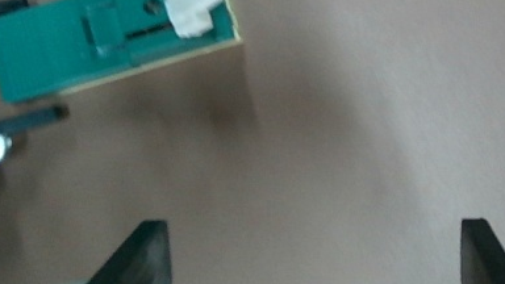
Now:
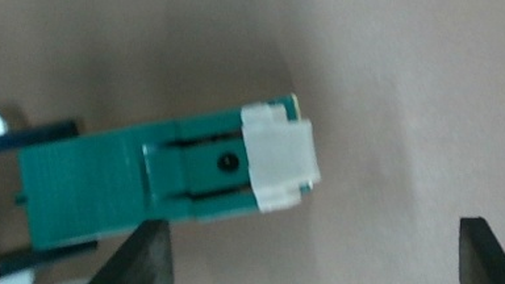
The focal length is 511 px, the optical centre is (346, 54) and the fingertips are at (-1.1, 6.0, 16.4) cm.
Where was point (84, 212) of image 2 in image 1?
[43, 68]
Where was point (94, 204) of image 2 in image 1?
[49, 60]
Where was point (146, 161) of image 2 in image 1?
[89, 20]
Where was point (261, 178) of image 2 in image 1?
[175, 8]
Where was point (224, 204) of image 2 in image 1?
[152, 40]
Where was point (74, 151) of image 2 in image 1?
[28, 18]
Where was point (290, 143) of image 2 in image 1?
out of view
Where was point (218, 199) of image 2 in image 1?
[147, 36]
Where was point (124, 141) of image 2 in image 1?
[68, 5]
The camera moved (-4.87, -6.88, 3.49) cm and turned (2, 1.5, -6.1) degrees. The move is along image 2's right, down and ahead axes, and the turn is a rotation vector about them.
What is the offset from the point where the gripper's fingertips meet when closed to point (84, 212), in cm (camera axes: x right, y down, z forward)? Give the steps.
Match in image 1: (43, 68)
Lens distortion: small
With the camera's turn undone = (43, 68) rotated by (-2, -1.5, 6.1) degrees = (24, 53)
Shift in y = 53 - 212 = -159 px
Pixels from centre = 53 - 54 = -1 px
Depth = (focal length * move down - pixels from centre * move ahead) / shift = (511 * (-6.88) - (-1) * 3.49) / (-159) = (-3515.68 - (-3.49)) / (-159) = -3512.19 / (-159) = 22.1 cm
Right of the camera ≈ -11.5 cm
Down from the camera ≈ 6.9 cm
Offset = (right, down, depth) - fingertips = (-11.5, 6.9, 22.1) - (-1.1, 6.0, 16.4) = (-10.4, 0.9, 5.7) cm
If I closed now, would that point be between the fingertips? no
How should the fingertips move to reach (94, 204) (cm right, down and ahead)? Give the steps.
Match in image 1: (49, 60)
Lens distortion: small
With the camera's turn undone = (49, 60) rotated by (-2, -1.5, 6.1) degrees = (31, 45)
Shift in y = 45 - 204 = -159 px
Pixels from centre = 45 - 54 = -9 px
Depth = (focal length * move down - pixels from centre * move ahead) / shift = (511 * (-6.88) - (-9) * 3.49) / (-159) = (-3515.68 - (-31.41)) / (-159) = -3484.27 / (-159) = 21.9 cm
Right of the camera ≈ -11.0 cm
Down from the camera ≈ 6.5 cm
Offset = (right, down, depth) - fingertips = (-11.0, 6.5, 21.9) - (-1.1, 6.0, 16.4) = (-9.9, 0.5, 5.5) cm
If I closed now, would that point be between the fingertips? no
